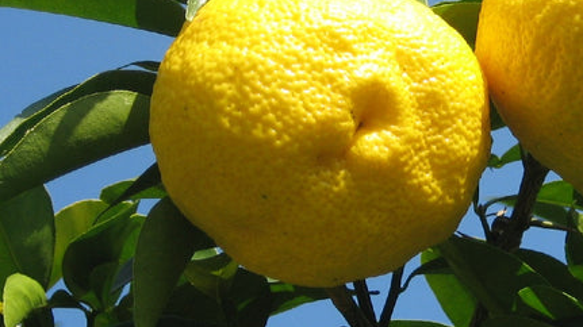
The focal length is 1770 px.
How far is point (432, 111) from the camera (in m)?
0.421
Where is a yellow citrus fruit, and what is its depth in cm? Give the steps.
Position in the image: (321, 123)
Edge pixels: (156, 85), (483, 164)
Size in the image = sqrt((483 - 156)^2 + (164 - 85)^2) = 336 px
Physical size ≈ 7.8 cm
Depth = focal length * physical size / size in the image = 1770 * 7.8 / 336 = 41.1 cm
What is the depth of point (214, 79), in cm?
40.5
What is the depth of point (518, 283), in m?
0.449
